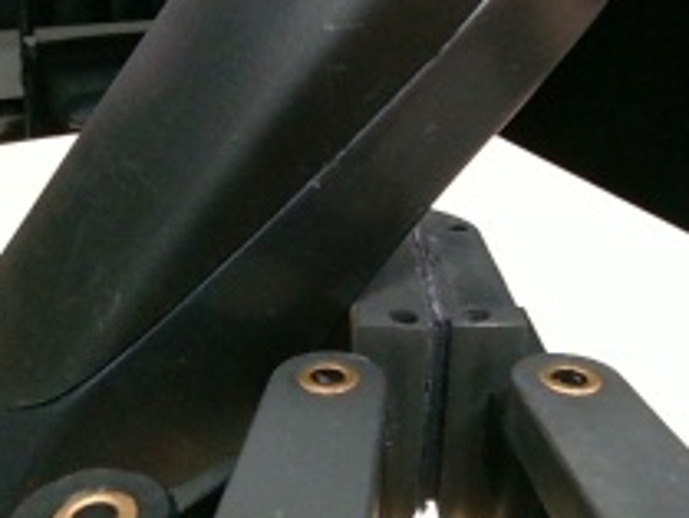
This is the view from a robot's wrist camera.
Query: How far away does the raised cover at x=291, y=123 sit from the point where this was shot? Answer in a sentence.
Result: The z-distance from the camera to the raised cover at x=291, y=123 is 78mm.
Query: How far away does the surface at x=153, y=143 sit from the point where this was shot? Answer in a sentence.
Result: The z-distance from the camera to the surface at x=153, y=143 is 84mm.
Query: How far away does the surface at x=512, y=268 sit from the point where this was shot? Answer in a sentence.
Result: The z-distance from the camera to the surface at x=512, y=268 is 397mm.
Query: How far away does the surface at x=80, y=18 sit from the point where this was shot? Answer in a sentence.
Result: The z-distance from the camera to the surface at x=80, y=18 is 1995mm.
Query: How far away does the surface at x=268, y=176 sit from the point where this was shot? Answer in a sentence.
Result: The z-distance from the camera to the surface at x=268, y=176 is 79mm.
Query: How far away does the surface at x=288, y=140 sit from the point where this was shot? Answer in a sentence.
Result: The z-distance from the camera to the surface at x=288, y=140 is 78mm.
